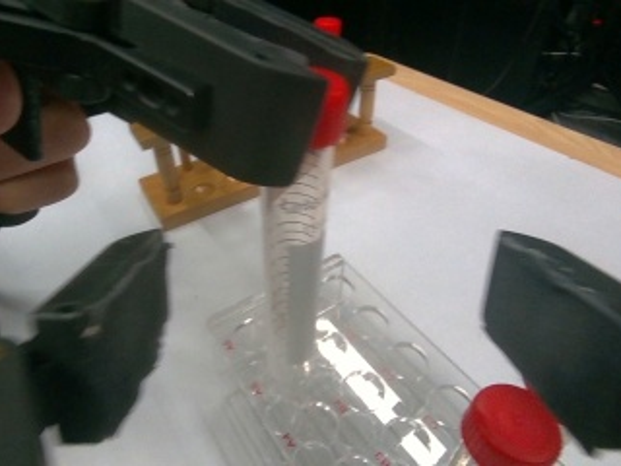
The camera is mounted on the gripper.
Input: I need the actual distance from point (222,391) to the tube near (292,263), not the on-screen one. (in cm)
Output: Estimated: 18.8cm.
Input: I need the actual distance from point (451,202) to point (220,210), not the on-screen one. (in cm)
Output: Estimated: 20.2cm.
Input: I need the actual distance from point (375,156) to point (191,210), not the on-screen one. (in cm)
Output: Estimated: 19.5cm.
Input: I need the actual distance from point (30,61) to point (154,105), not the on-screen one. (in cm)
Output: Estimated: 2.0cm.
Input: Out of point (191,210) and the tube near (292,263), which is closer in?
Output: The nearer one is the tube near (292,263).
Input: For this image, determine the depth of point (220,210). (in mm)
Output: 366mm.
